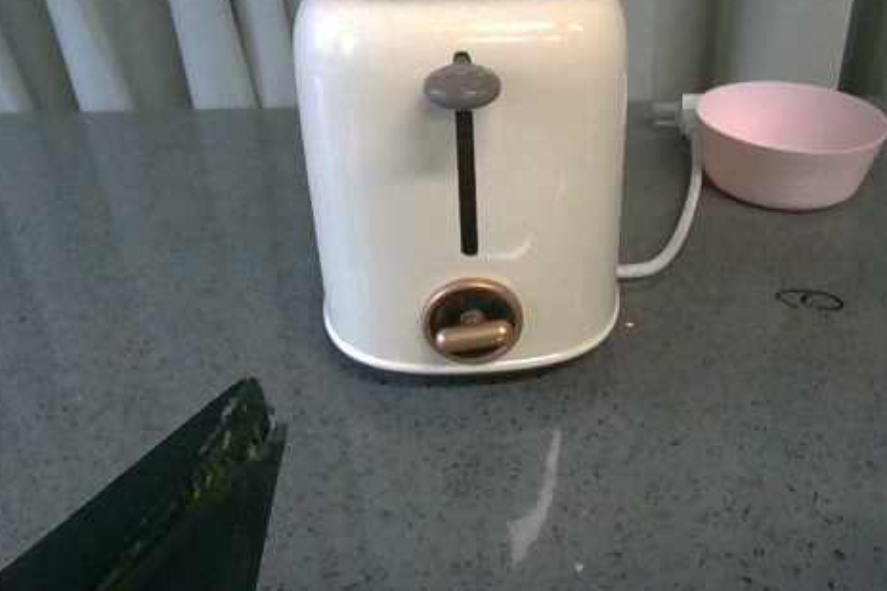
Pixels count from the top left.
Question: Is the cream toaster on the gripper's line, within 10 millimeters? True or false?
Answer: false

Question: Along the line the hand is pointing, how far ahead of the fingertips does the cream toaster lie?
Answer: around 140 millimeters

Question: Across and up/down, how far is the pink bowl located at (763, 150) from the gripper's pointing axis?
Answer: 139 millimeters to the right, 110 millimeters down

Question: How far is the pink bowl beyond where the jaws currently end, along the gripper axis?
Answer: around 321 millimeters

